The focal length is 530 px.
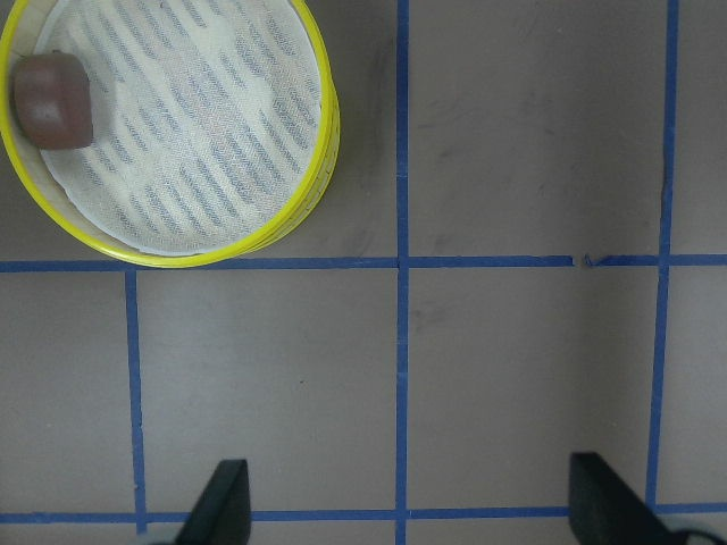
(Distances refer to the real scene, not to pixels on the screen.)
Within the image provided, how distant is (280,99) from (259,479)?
0.341m

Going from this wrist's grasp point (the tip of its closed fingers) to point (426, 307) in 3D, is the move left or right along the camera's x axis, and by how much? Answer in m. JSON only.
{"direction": "right", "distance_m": 0.040}

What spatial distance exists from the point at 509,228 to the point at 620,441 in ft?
0.747

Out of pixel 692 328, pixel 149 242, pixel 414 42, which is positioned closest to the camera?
pixel 149 242

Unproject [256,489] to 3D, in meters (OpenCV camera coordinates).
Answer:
(-0.107, 0.207, 0.491)

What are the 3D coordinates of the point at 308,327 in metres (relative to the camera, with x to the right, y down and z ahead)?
(-0.056, 0.053, 0.477)

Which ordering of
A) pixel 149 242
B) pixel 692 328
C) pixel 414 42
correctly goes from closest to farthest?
1. pixel 149 242
2. pixel 414 42
3. pixel 692 328

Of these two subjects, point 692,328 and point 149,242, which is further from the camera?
point 692,328

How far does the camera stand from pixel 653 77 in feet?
1.505

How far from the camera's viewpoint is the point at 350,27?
1.479 ft

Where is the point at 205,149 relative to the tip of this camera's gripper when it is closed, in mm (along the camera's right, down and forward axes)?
(-129, -146, 215)

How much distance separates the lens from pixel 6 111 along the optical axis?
0.340 m

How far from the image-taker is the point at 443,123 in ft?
1.510

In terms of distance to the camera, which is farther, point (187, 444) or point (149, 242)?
point (187, 444)

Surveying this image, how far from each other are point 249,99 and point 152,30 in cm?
8.2

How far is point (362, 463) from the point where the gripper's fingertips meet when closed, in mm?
353

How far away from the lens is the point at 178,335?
475mm

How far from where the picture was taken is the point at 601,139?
46.4 centimetres

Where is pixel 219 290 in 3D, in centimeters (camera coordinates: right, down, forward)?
(-13.5, 1.9, 47.2)

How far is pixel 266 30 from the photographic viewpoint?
1.200 ft

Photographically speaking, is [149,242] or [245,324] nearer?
[149,242]

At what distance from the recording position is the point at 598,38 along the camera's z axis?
45.5 centimetres

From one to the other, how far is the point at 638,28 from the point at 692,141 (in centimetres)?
10.9

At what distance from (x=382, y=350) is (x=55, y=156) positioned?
0.988 ft

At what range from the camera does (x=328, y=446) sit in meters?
0.488

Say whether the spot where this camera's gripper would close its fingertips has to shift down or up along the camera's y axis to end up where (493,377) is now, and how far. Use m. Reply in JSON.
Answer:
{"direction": "down", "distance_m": 0.040}

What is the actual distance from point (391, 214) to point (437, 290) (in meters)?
0.081
